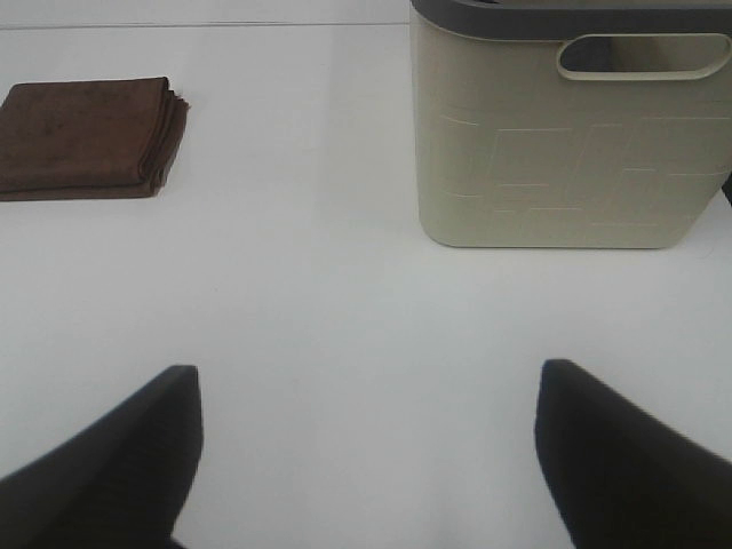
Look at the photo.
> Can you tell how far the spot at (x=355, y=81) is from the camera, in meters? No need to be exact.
about 0.63 m
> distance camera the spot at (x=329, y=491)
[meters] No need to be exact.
about 0.35 m
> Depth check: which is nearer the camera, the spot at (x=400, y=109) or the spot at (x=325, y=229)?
the spot at (x=325, y=229)
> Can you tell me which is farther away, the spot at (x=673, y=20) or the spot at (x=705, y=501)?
the spot at (x=673, y=20)
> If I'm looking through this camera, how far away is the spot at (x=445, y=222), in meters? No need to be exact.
about 0.45 m
